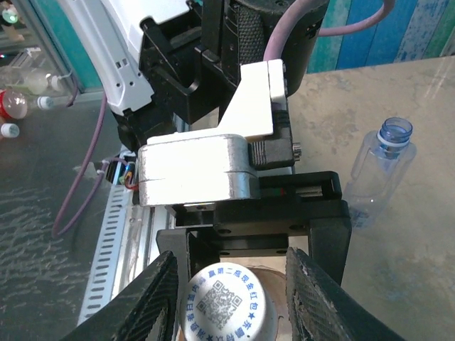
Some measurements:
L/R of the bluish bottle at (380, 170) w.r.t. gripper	right
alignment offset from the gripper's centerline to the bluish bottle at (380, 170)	right: 7 in / down: 3 in
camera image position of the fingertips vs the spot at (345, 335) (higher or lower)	higher
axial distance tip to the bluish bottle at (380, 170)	9 in
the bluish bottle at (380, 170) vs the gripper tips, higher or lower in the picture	higher
